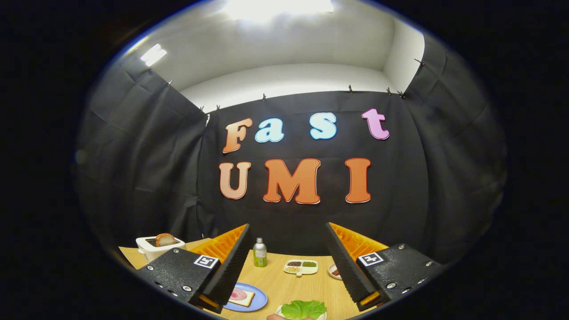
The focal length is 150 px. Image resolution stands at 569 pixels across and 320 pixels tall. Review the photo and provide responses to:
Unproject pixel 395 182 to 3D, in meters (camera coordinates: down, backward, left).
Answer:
(0.117, -0.734, -0.671)

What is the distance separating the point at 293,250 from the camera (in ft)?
2.557

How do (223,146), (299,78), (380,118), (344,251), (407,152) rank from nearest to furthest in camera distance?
(344,251) → (407,152) → (380,118) → (223,146) → (299,78)

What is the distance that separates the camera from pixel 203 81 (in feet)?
5.360

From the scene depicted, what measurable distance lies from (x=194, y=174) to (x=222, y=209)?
0.465 m

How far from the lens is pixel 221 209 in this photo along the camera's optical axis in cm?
104.8

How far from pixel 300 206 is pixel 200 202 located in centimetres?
87.1

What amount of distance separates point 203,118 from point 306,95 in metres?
1.155

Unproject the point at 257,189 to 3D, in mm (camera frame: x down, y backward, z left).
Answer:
(189, -981, 216)

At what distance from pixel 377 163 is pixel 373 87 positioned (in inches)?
43.06

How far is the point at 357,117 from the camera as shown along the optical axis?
36.86 inches

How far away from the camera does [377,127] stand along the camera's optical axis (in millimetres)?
874

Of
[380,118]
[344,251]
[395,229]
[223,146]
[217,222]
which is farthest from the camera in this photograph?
[223,146]

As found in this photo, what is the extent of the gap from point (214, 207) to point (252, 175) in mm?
495

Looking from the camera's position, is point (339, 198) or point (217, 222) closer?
point (339, 198)

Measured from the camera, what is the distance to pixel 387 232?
0.652 metres

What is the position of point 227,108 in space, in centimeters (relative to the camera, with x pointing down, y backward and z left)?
(-72.0, -138.2, 66.1)

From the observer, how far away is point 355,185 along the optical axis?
0.806 meters

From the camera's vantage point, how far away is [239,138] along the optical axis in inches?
46.48

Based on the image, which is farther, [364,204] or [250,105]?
[250,105]

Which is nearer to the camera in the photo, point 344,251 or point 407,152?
point 344,251

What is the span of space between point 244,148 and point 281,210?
2.036 feet

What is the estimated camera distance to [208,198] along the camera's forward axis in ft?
3.603
